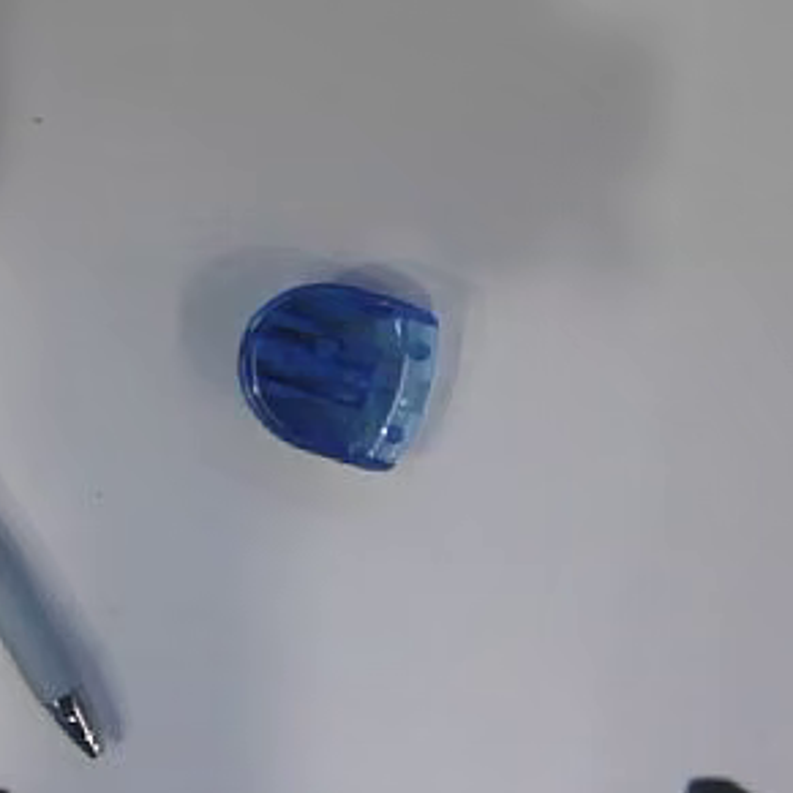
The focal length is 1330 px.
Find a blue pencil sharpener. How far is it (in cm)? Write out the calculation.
Location: (333, 355)
Edges: (244, 338), (430, 400)
Apparent size = √((430 − 244)² + (400 − 338)²) = 196 px
True size ≈ 4.2 cm
Depth = focal length × true size ÷ apparent size = 1330 × 4.2 ÷ 196 = 28.5 cm
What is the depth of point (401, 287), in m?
0.293
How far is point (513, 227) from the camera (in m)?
0.291
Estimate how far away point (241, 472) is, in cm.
29.9
